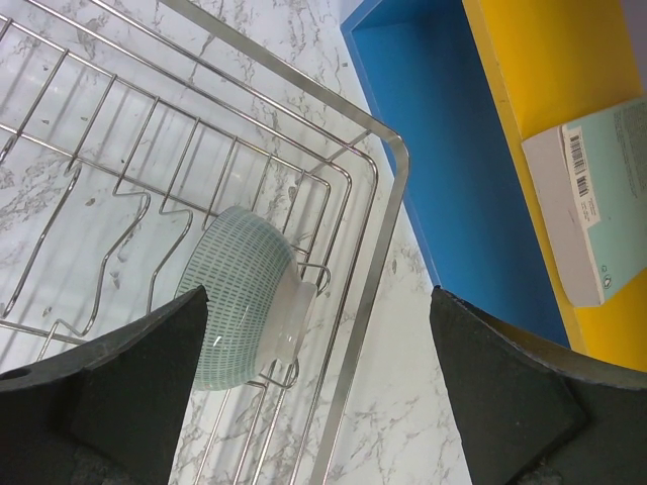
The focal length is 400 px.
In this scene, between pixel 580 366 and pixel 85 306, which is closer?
pixel 580 366

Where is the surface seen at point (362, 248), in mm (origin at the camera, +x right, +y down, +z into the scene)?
(39, 4, 380)

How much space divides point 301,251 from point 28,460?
0.950 ft

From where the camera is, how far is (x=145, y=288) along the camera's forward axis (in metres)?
0.287

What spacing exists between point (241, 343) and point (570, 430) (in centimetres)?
15.5

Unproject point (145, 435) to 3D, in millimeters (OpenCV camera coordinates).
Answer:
(-44, 48, 97)

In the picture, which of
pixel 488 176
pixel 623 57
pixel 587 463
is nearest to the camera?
pixel 587 463

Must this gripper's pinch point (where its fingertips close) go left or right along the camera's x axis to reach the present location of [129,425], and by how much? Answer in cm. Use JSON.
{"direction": "left", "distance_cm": 4.2}

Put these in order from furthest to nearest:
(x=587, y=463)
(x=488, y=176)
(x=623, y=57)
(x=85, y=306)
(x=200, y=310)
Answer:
(x=488, y=176) > (x=623, y=57) > (x=85, y=306) > (x=200, y=310) > (x=587, y=463)

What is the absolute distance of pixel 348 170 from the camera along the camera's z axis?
0.378m

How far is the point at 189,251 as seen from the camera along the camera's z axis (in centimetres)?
30.3

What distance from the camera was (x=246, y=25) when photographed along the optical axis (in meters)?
0.338

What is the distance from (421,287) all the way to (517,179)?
0.633 ft

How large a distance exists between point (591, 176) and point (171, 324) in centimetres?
29.1

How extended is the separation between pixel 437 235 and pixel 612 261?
158mm

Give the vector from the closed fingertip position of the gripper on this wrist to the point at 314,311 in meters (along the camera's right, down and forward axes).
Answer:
(-0.004, 0.040, 0.203)

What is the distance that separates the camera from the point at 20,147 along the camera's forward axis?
25.7cm

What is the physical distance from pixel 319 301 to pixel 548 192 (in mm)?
200

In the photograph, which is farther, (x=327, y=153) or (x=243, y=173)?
(x=327, y=153)

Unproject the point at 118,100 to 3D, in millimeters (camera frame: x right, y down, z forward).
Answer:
(-149, -105, 287)

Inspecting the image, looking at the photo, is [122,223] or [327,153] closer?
[122,223]

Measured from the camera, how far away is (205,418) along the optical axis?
0.302 meters

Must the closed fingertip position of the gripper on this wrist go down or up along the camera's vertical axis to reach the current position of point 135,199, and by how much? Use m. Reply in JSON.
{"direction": "up", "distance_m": 0.053}

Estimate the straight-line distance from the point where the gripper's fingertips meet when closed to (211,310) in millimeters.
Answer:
64

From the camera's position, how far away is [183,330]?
0.124 metres

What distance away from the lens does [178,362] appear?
12.0cm

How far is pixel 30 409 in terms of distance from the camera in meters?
0.060
